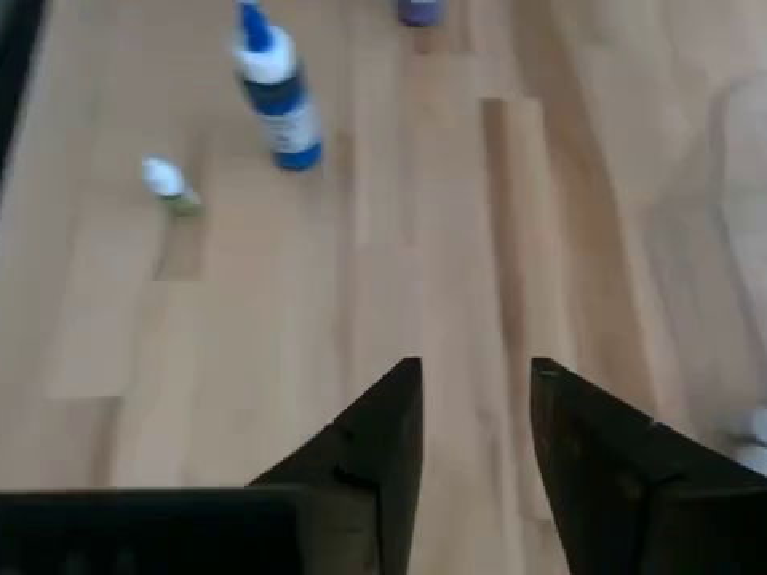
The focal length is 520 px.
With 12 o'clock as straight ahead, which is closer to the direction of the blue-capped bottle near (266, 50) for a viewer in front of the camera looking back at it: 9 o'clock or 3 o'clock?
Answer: 3 o'clock.
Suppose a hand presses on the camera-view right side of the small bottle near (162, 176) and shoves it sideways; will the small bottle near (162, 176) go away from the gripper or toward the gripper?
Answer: Away from the gripper.
